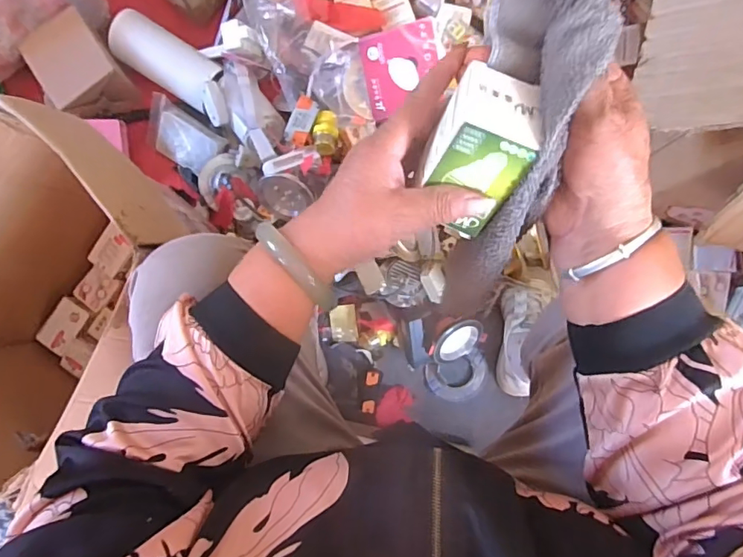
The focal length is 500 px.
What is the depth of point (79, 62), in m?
0.727
